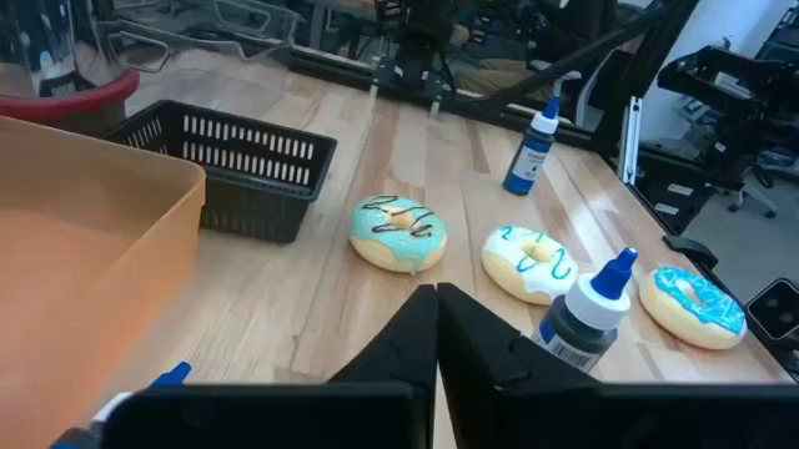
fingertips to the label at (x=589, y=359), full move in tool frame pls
Right 3.4 inches, down 3.1 inches and forward 2.9 inches.
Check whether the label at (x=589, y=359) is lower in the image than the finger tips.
Yes.
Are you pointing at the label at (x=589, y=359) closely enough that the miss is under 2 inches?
No.
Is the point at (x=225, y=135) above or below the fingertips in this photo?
Above.
